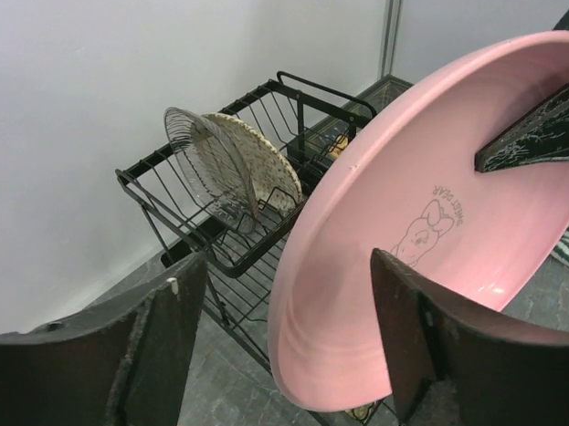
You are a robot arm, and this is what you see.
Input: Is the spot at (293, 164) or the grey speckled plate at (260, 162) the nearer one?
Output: The grey speckled plate at (260, 162).
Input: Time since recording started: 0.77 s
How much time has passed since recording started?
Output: 0.77 s have passed since recording started.
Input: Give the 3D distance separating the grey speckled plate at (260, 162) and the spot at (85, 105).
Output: Approx. 26.8 centimetres.
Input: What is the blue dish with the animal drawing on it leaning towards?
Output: The dish is pink, not blue.
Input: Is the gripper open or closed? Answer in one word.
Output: Open
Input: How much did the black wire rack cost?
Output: The photo doesn't show what the rack cost.
